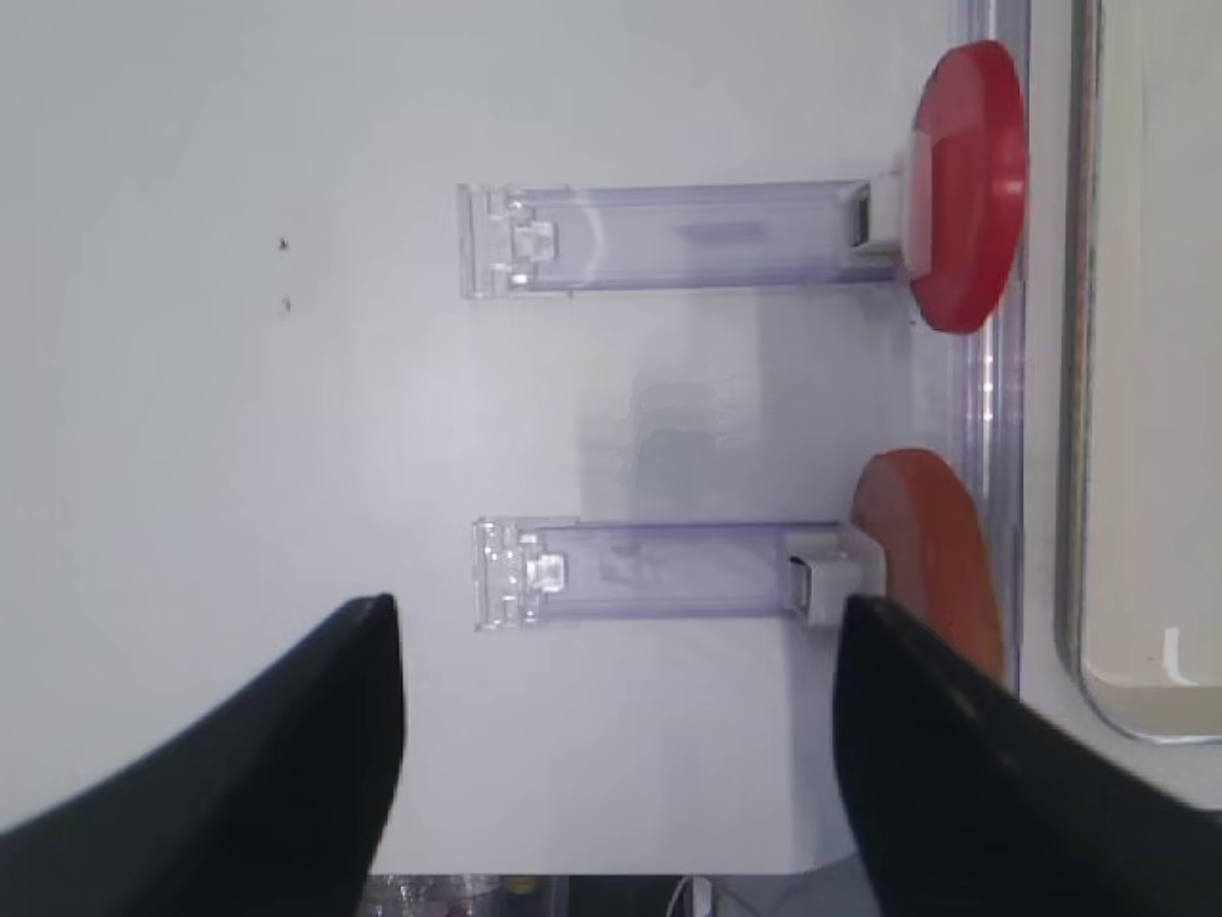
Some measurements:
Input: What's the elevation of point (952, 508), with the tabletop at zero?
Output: 8.4 centimeters
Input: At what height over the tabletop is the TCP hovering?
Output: 20.5 centimeters
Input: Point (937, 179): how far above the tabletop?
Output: 5.0 centimeters
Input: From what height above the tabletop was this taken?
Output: 32.3 centimeters
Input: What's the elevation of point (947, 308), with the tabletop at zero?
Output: 5.1 centimeters
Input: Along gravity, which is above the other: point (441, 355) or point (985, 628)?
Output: Point (985, 628)
